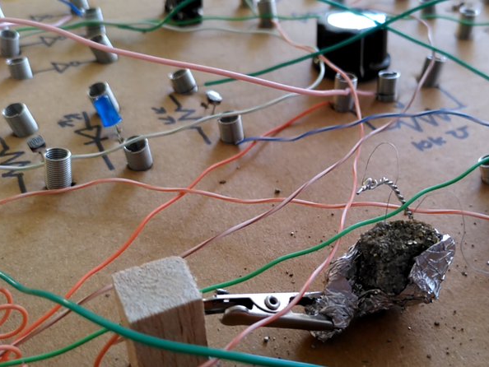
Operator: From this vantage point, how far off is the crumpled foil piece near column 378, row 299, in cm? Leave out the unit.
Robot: 23.0
